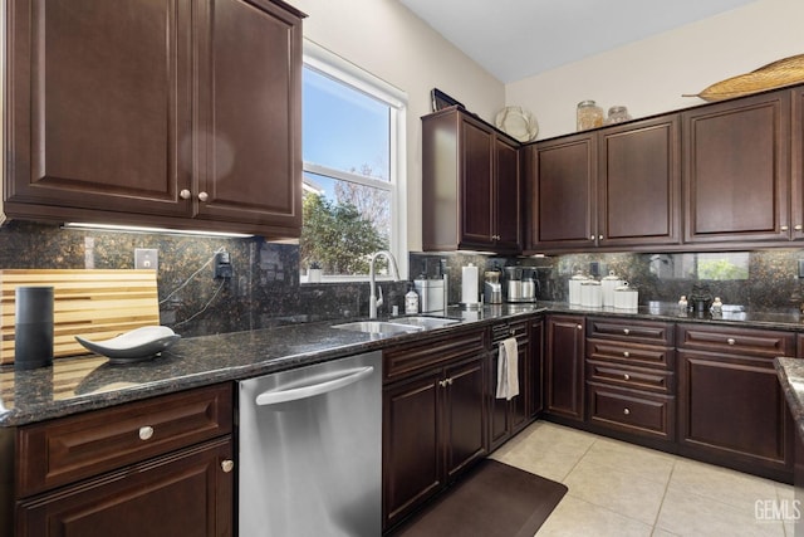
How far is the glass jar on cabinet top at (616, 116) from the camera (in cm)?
338.3
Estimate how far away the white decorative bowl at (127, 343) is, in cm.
130.9
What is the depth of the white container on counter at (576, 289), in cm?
343.8
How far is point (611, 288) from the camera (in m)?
3.305
